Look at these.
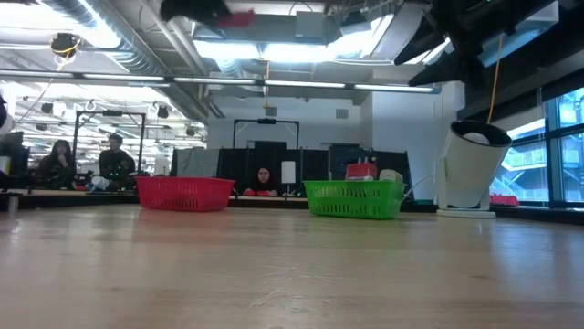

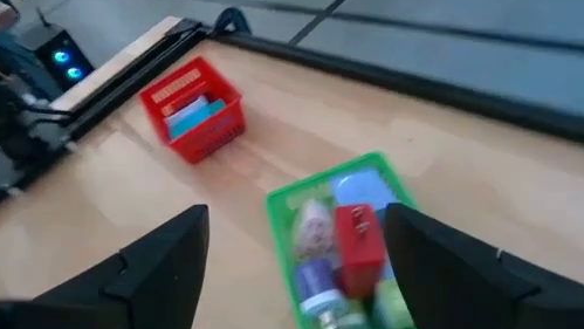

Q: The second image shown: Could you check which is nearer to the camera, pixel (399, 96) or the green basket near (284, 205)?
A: the green basket near (284, 205)
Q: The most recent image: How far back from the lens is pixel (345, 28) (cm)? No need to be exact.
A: 219cm
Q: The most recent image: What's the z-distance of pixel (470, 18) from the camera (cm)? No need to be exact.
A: 192cm
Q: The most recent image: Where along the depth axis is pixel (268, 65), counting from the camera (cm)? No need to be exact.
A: 59cm
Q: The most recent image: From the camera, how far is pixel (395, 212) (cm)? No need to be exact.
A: 10cm
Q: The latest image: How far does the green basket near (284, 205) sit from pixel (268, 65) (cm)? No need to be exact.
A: 31cm
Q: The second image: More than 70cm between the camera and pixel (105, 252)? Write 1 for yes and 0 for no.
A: 0
